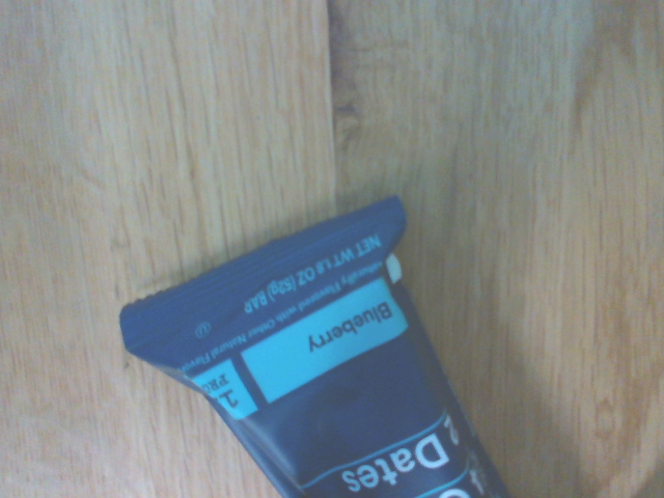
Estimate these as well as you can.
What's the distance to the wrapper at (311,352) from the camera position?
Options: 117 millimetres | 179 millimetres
117 millimetres
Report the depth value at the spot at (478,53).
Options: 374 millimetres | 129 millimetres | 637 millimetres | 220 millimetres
129 millimetres
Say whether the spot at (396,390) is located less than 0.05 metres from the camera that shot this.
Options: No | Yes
No
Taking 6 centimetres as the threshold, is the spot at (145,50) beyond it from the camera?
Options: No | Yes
Yes
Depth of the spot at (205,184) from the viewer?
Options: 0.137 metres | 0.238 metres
0.137 metres
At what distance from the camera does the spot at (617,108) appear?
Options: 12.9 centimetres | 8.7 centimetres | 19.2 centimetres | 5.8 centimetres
12.9 centimetres
